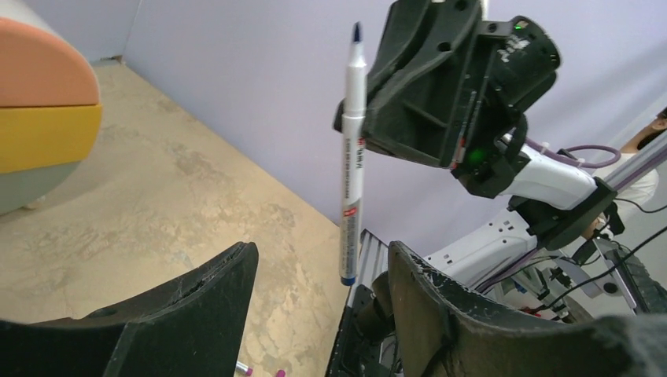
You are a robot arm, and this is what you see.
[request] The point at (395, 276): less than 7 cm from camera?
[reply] nope
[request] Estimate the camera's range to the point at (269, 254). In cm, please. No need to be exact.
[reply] 62 cm
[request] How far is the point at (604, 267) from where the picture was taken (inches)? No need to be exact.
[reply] 28 in
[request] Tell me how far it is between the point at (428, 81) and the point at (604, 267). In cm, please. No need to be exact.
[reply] 75 cm
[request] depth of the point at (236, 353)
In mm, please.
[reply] 120 mm
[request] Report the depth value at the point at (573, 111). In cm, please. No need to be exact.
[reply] 69 cm
